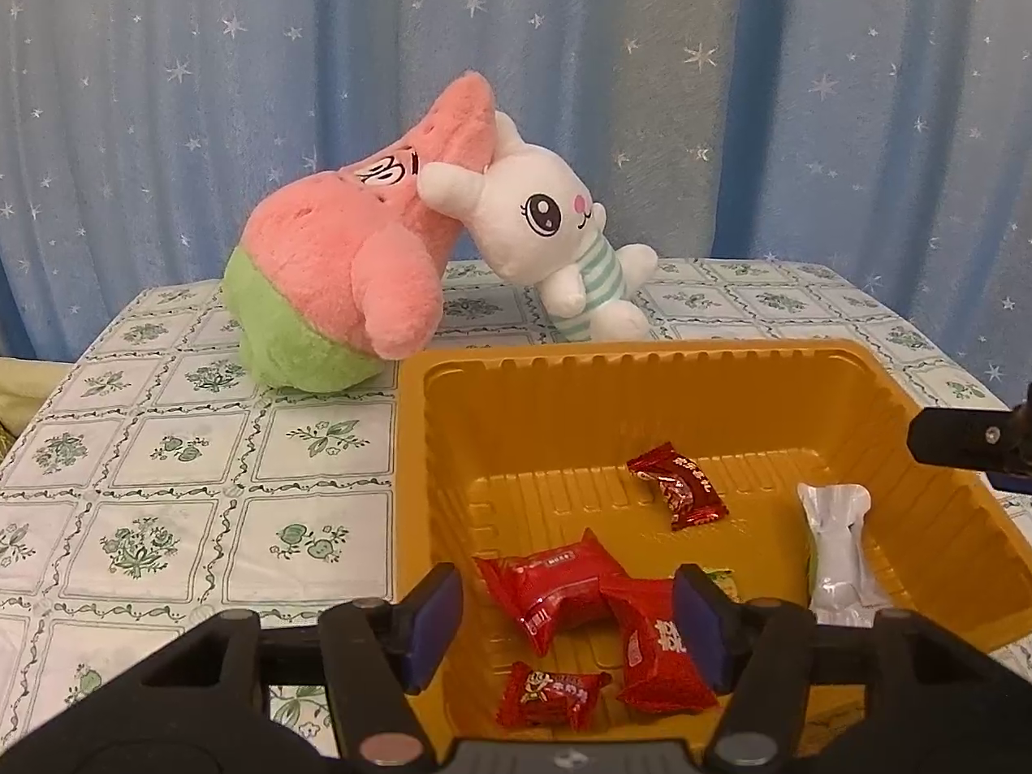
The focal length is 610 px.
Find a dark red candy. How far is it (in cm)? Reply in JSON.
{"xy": [678, 486], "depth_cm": 30.8}
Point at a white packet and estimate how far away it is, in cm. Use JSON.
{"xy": [835, 541], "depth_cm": 27.3}
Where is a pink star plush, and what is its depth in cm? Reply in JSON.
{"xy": [343, 273], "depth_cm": 32.2}
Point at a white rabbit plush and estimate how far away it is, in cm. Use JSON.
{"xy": [546, 224], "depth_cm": 37.9}
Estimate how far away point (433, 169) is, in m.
0.352
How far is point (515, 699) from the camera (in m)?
0.211
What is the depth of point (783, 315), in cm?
53.9
